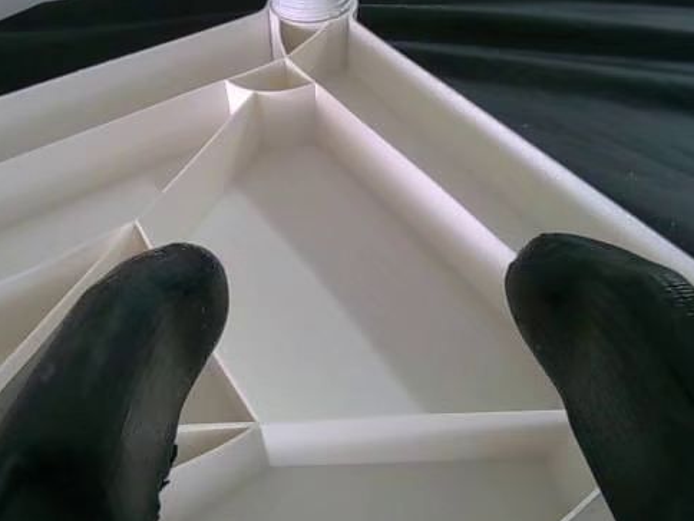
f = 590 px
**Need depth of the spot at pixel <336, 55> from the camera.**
291 mm

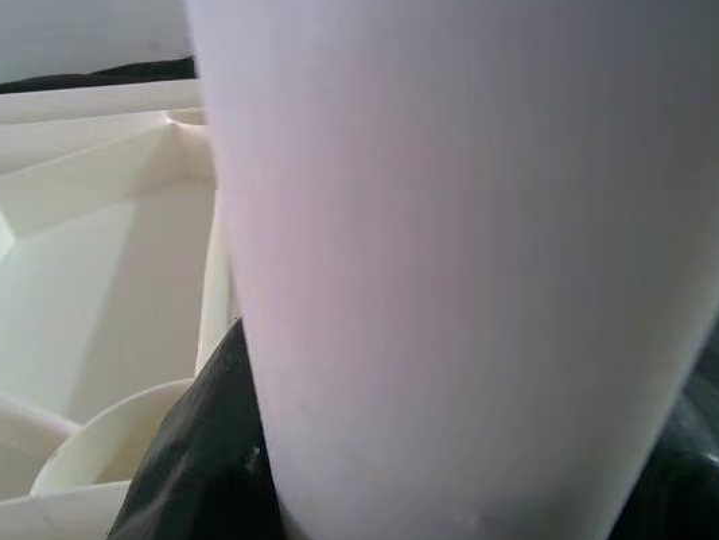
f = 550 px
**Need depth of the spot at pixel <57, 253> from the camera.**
240 mm

